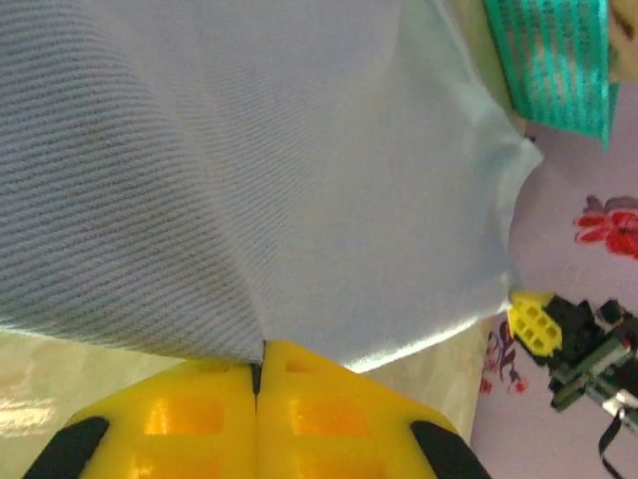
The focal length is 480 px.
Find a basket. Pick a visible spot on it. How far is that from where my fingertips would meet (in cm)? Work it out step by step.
Where the fingertips would meet: pixel (257, 338), depth ≈ 9.5 cm
Basket: pixel (552, 15), depth ≈ 43.5 cm
Ahead = object depth - fingertip depth = 43.5 - 9.5 = 34.0 cm
Right of the fingertips ≈ 27.3 cm
Down from the fingertips ≈ -18.6 cm
Straight-line distance = sqrt(ahead^2 + right^2 + down^2) = sqrt(34.0^2 + 27.3^2 + (-18.6)^2) = 47.4 cm
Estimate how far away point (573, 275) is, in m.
0.686
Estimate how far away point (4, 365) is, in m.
0.147
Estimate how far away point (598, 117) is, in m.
0.529
